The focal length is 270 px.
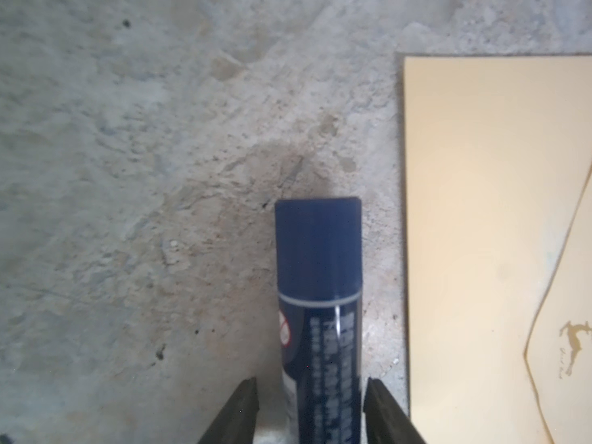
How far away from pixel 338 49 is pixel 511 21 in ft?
0.216

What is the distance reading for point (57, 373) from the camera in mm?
84

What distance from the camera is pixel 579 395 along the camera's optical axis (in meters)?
0.120

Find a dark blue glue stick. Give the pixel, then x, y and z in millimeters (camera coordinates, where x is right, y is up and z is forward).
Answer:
[318,273], at (6, -13, 68)

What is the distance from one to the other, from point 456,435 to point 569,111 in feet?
0.439

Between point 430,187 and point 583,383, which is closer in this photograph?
point 430,187

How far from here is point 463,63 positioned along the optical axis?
0.094 m

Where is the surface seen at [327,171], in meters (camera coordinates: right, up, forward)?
(0.011, 0.015, 0.091)

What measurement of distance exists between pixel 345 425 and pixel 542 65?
0.136 meters

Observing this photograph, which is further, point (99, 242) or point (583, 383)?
point (583, 383)

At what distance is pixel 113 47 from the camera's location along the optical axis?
0.259ft

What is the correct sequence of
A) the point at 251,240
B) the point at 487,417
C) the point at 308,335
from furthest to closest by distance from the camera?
the point at 487,417 > the point at 251,240 > the point at 308,335

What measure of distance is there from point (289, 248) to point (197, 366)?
0.054 metres

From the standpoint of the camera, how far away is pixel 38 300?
82mm

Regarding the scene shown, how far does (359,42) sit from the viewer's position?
0.291ft

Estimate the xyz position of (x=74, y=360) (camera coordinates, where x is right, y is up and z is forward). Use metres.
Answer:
(-0.068, -0.040, 0.085)

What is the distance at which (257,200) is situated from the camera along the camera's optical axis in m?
0.089

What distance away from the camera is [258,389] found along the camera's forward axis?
0.312 feet
